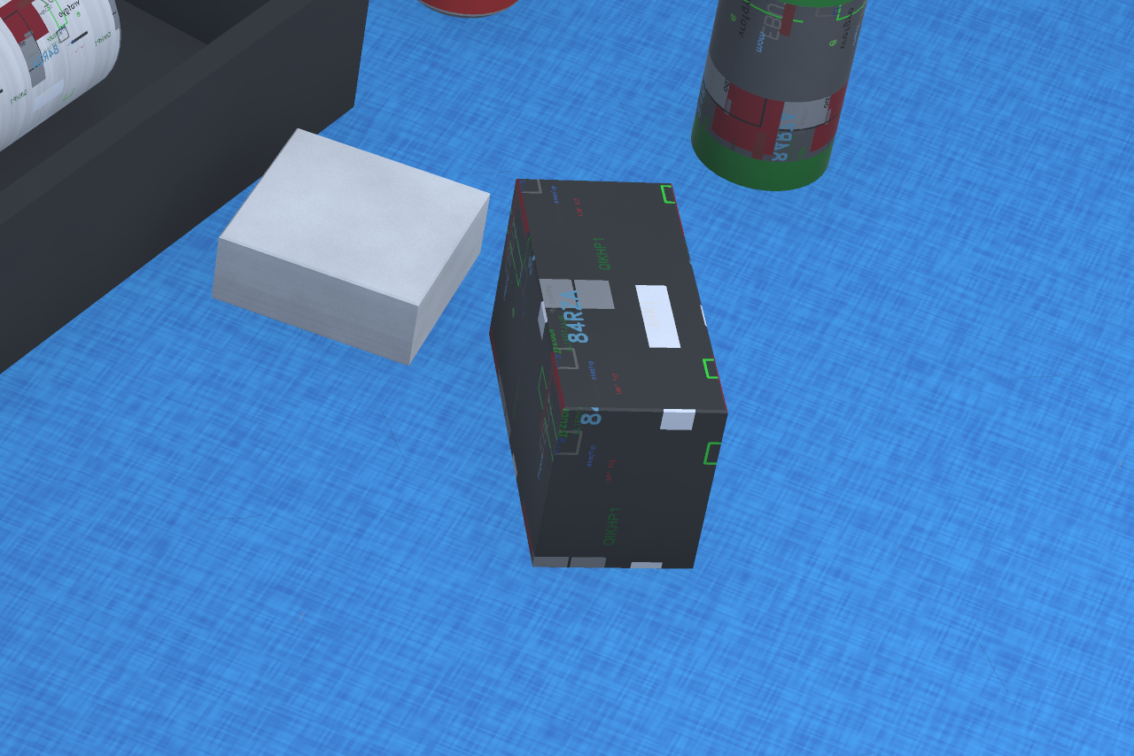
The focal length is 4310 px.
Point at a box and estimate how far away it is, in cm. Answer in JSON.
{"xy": [605, 375], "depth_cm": 151.2}
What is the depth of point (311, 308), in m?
1.618
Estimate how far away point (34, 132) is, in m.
1.689
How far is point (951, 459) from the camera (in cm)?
162.4
